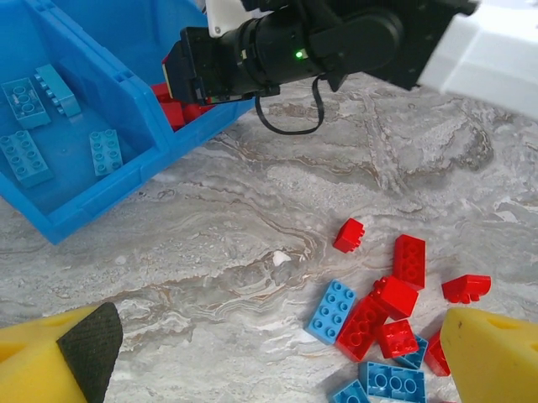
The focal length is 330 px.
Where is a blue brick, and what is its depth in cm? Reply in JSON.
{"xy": [333, 310], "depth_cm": 35.9}
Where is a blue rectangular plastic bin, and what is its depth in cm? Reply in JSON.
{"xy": [81, 48], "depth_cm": 34.5}
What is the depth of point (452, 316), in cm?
8.8
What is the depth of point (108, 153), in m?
0.391
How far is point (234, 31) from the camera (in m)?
0.289
